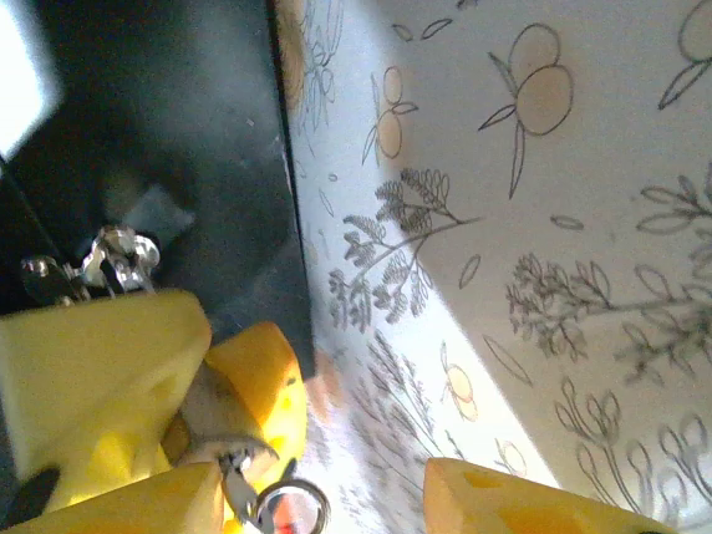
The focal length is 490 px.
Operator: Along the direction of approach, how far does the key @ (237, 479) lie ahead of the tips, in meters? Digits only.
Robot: 0.008
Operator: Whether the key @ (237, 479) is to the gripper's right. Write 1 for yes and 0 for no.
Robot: 0
